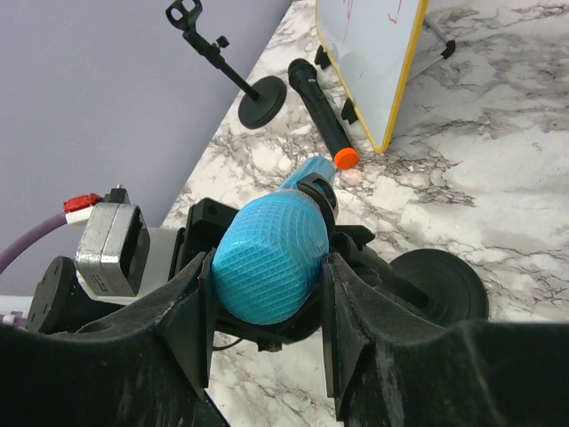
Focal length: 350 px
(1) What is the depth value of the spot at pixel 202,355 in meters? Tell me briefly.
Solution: Estimated at 0.109 m.
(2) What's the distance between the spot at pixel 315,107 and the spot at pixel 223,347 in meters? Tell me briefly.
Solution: 0.378 m
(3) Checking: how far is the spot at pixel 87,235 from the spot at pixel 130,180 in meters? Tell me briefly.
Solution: ~0.589 m
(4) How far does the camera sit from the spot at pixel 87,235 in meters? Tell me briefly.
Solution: Roughly 0.182 m.
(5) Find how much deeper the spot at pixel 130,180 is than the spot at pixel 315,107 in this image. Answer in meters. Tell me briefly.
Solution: By about 0.193 m.
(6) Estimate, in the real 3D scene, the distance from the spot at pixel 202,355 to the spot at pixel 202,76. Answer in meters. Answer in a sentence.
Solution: My estimate is 0.739 m.
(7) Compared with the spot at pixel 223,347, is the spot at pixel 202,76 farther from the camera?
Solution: yep
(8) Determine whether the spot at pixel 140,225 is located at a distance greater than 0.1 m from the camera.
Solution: yep
